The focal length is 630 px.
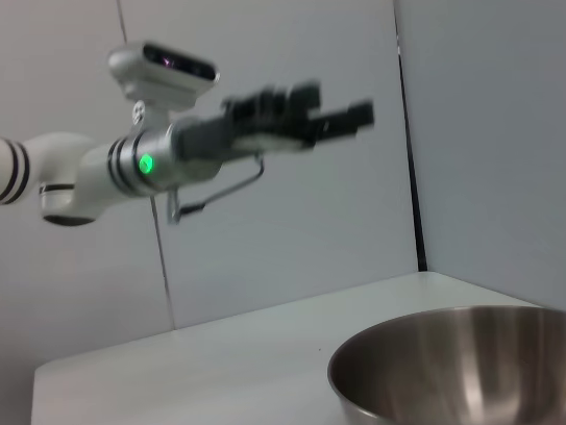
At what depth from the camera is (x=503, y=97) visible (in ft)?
2.58

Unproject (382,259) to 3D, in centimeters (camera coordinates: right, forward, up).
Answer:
(16.1, 102.3, -7.7)

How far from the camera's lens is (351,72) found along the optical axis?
0.96 meters

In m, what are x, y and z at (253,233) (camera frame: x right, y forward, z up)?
(-0.043, 0.941, -0.032)

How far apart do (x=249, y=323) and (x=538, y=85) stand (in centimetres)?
48.9

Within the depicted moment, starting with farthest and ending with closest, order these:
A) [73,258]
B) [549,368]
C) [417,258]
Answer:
[417,258], [73,258], [549,368]

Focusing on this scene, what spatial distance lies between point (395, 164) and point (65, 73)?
507 millimetres

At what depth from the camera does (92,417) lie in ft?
2.18

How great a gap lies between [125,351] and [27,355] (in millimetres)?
126

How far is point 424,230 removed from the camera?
103.2 cm

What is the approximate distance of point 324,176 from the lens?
3.178 ft

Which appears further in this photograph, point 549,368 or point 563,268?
point 563,268

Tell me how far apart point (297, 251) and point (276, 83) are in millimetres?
255

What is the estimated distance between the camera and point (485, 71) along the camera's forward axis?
0.81m

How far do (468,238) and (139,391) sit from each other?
504 mm

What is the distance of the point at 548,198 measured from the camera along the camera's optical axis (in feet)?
2.46

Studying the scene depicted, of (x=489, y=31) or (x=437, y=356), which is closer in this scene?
(x=437, y=356)

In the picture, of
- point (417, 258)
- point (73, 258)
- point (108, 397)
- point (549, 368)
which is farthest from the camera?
point (417, 258)

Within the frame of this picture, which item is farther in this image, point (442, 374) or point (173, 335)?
point (173, 335)

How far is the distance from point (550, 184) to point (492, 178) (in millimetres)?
106

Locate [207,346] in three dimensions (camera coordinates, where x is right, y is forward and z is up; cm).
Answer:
(-9.7, 83.0, -17.4)

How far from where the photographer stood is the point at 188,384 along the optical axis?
71.4cm

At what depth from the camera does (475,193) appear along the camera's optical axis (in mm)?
880
